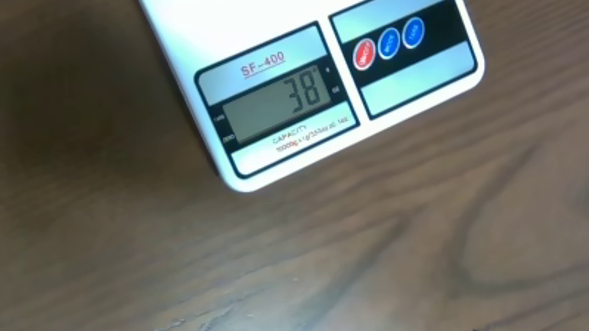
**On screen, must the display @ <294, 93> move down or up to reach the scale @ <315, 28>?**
Up.

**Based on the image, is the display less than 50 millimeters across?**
Yes.

